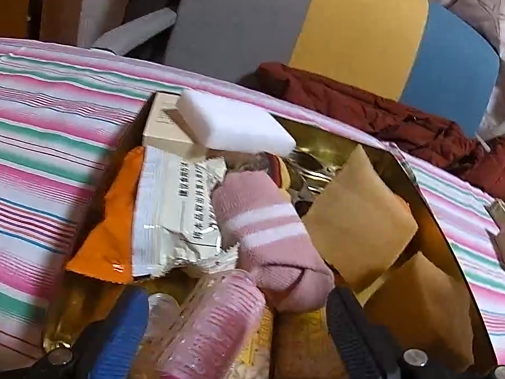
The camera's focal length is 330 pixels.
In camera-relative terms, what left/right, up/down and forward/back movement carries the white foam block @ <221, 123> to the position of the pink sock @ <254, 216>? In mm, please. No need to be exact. right 21 millimetres, down 65 millimetres and back 45 millimetres
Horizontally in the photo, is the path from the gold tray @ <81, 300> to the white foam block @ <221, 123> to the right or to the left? right
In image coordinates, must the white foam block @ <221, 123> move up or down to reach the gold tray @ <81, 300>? down
